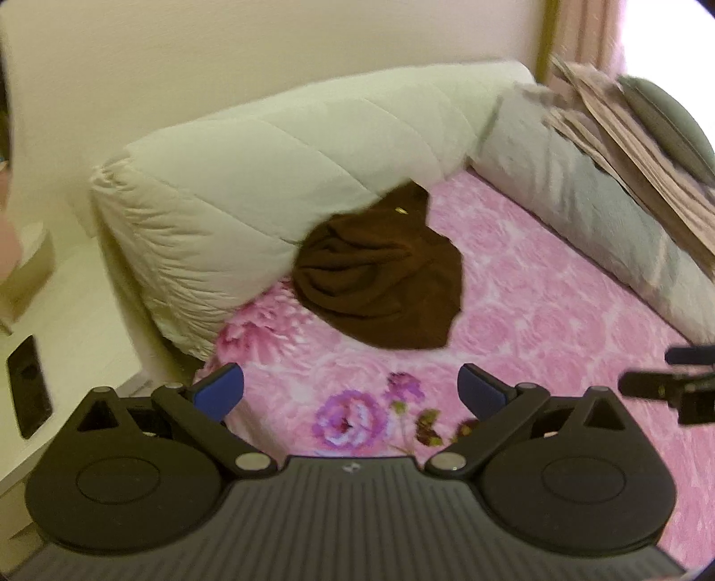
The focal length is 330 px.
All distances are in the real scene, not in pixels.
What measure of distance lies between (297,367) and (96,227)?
1.459ft

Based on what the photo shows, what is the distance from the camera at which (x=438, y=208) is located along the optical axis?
0.737m

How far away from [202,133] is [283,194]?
167mm

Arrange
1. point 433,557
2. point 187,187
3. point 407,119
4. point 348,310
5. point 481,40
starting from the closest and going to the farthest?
1. point 433,557
2. point 187,187
3. point 348,310
4. point 407,119
5. point 481,40

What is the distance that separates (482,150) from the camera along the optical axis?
31.59 inches

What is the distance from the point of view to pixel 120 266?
0.538 metres

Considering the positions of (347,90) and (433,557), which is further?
(347,90)

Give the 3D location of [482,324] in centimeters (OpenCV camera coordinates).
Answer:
(22.3, 6.4, 54.1)

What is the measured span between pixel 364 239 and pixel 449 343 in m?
0.224

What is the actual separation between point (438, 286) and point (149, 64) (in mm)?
617

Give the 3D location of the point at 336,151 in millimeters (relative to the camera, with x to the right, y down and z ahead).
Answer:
(-28, -239, 556)

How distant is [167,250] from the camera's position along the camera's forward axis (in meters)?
0.459

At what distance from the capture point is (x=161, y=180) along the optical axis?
39.9 centimetres

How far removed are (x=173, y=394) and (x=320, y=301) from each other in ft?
1.479

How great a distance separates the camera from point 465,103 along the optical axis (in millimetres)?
727

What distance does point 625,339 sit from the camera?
0.508 m

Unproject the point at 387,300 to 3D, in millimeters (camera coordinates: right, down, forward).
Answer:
(54, 20, 522)

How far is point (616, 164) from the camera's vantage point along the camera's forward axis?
1.967ft

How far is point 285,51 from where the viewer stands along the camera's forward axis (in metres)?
0.513

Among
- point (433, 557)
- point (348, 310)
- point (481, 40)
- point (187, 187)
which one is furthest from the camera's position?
point (481, 40)

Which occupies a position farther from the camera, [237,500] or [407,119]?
[407,119]

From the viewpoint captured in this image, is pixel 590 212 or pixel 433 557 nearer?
pixel 433 557

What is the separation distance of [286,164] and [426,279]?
0.299 meters
